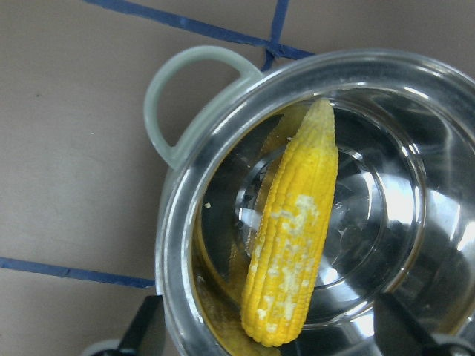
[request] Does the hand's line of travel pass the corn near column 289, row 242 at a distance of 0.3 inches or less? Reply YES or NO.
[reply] NO
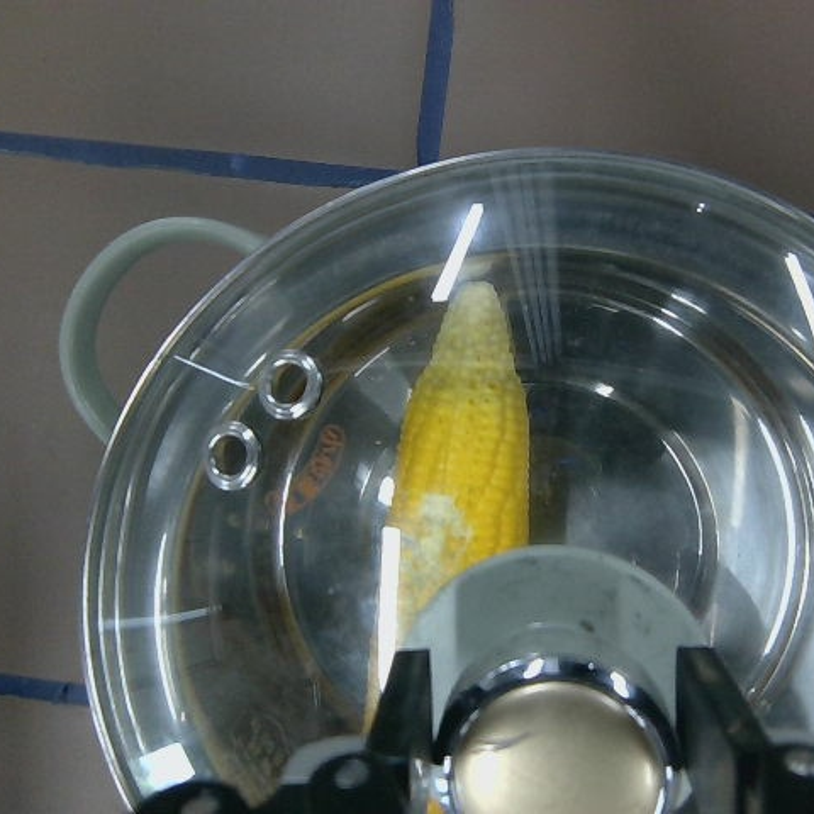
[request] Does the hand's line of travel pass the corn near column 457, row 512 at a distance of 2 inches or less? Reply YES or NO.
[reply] YES
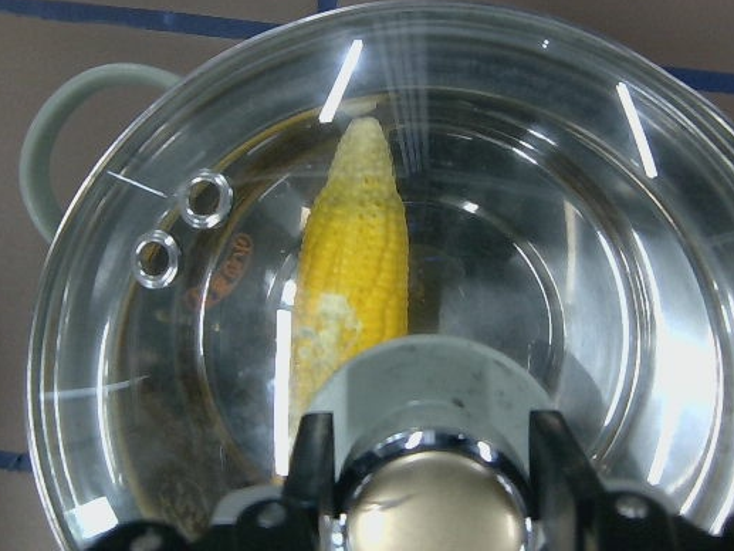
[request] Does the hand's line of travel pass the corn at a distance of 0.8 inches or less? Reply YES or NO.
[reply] NO
